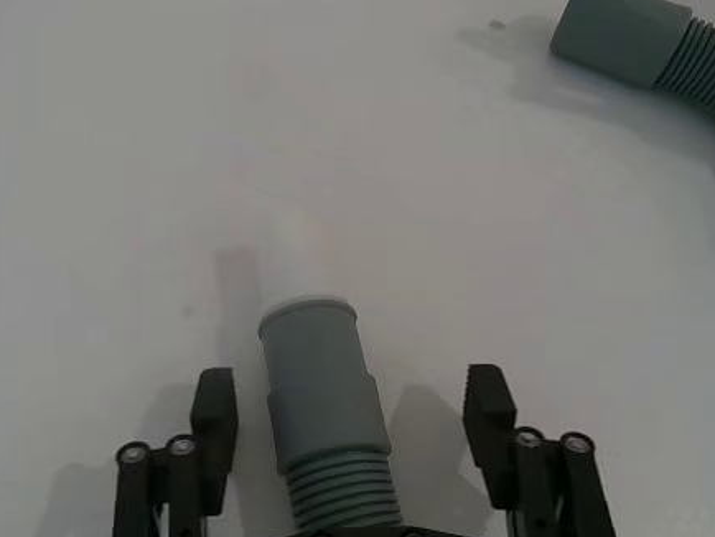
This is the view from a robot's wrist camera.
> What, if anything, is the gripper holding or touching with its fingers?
Nothing; its fingers are open
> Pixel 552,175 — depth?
It's roughly 0.213 meters from the lens.
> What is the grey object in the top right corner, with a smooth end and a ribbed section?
The end of a corrugated hose
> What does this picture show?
A black two-fingered gripper is open around the end of a grey ribbed hose on a plain pale surface, with another grey hose end at the upper right.
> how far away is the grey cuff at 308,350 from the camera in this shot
I'd say 0.154 meters.
